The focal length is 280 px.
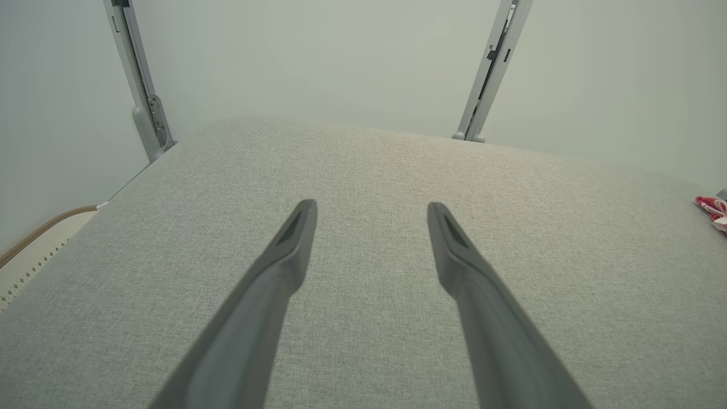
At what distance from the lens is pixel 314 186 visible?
13.76 inches

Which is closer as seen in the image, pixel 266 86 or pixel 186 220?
pixel 186 220

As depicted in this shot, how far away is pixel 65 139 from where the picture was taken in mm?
536

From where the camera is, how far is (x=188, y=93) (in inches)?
33.85

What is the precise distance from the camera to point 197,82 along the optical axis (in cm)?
84.0

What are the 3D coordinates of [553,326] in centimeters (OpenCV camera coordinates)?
(17.1, 11.9, 24.3)

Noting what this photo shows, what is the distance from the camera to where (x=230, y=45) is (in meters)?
0.775

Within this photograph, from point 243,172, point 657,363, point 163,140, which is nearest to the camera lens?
point 657,363

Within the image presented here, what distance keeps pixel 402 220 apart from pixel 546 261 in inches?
6.32

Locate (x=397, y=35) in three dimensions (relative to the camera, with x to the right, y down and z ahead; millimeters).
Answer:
(93, -433, 747)

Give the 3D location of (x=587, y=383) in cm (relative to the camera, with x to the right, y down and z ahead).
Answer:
(18.4, 15.6, 21.6)

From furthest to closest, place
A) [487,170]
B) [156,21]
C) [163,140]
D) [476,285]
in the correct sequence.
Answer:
1. [163,140]
2. [156,21]
3. [487,170]
4. [476,285]

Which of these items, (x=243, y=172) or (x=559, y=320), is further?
(x=243, y=172)

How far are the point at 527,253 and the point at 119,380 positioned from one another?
37.4 cm

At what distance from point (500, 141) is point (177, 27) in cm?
103.2

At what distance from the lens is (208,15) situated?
2.394 ft

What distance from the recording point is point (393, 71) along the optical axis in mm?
801

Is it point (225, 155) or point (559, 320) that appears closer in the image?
point (559, 320)

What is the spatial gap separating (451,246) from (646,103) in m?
1.157

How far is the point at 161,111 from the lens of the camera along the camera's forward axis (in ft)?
2.876

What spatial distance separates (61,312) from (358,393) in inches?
9.48

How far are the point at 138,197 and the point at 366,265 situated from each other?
0.279 meters

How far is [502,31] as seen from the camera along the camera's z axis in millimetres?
736
